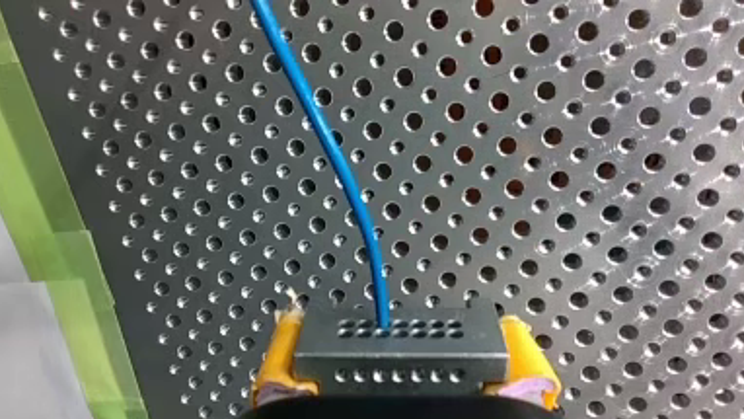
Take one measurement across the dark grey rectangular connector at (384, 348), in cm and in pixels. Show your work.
Physical size ≈ 3.7 cm
Edge pixels: (298, 348), (505, 348)
Size in the image = 505 - 298 = 207 px
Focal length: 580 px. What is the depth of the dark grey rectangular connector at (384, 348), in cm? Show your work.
Distance from the camera = focal length * physical size / size in the image = 580 * 3.7 / 207 = 10.4 cm
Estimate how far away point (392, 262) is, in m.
0.298
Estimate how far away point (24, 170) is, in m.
0.324
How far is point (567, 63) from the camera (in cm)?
25.6
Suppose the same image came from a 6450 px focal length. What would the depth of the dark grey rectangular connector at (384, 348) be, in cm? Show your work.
Distance from the camera = focal length * physical size / size in the image = 6450 * 3.7 / 207 = 115.3 cm
